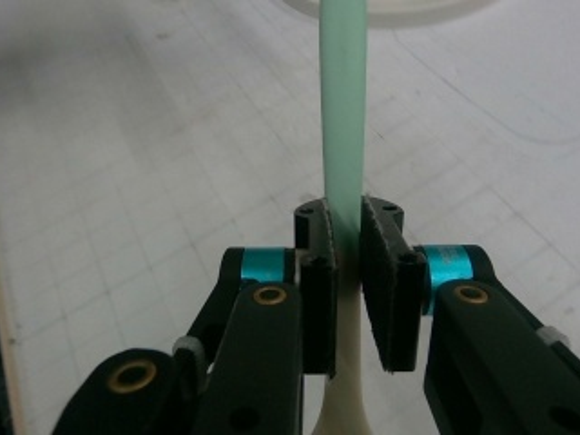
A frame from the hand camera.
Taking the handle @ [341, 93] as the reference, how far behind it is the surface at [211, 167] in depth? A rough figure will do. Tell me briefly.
Looks like 138 millimetres.
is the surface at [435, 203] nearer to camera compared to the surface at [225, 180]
yes
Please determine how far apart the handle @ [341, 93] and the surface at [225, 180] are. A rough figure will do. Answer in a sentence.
I get 140 millimetres.
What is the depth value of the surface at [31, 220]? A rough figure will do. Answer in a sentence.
It's about 233 millimetres away.
